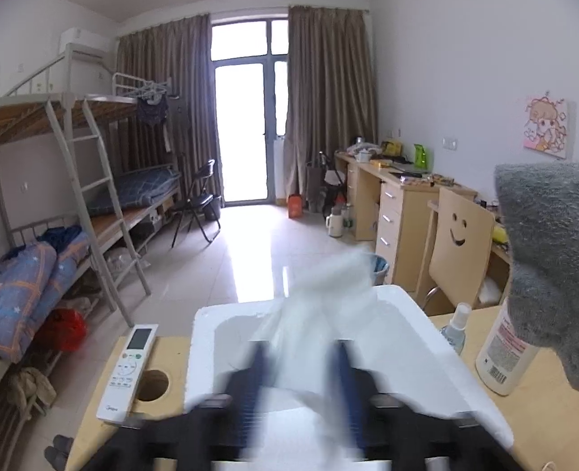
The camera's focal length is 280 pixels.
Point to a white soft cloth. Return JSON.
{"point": [320, 315]}
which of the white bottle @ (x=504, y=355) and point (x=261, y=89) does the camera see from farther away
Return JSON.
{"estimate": "point (x=261, y=89)"}
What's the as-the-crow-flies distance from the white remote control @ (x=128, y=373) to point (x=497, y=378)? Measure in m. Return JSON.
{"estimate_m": 0.503}
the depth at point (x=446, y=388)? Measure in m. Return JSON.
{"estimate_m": 0.132}
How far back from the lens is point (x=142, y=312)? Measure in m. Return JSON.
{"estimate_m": 1.600}
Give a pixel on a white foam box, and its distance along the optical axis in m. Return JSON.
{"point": [423, 360], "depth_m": 0.160}
